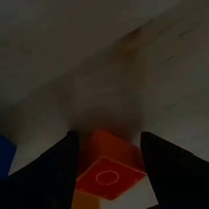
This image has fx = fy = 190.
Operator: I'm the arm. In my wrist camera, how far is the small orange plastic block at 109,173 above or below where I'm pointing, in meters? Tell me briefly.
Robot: 0.012 meters down.
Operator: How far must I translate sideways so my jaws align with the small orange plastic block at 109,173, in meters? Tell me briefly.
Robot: Something like 0.002 meters left.
